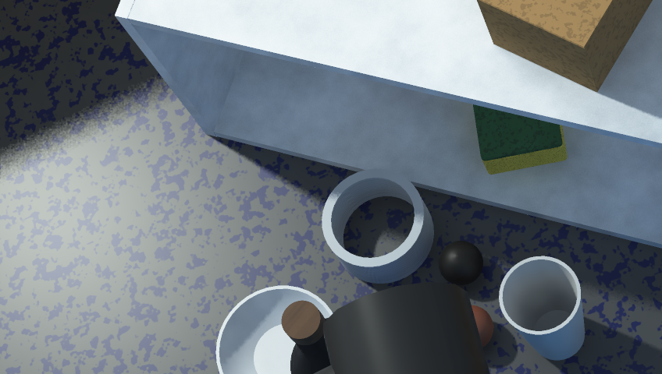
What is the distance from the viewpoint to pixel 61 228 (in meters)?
1.924

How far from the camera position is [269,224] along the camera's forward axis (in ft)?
6.150

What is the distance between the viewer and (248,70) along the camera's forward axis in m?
1.923

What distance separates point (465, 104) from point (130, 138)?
328mm

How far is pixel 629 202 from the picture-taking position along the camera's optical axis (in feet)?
5.863

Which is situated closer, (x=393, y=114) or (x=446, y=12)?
(x=446, y=12)

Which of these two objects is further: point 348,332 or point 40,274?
point 40,274

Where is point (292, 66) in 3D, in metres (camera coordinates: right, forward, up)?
(-0.037, 1.914, 0.114)

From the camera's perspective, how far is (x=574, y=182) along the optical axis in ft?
5.925

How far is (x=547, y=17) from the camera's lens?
149.9 centimetres

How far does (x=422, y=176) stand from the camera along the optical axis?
72.54 inches

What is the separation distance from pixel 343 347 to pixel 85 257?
674 millimetres

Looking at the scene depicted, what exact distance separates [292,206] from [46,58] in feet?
1.013

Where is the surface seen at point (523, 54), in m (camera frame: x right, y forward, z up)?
(0.150, 1.574, 0.104)

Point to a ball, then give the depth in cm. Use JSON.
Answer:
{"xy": [460, 262], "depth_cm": 177.6}

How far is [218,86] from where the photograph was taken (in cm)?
189.5

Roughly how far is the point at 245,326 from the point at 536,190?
289mm

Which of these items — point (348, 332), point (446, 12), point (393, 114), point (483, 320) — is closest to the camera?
point (348, 332)
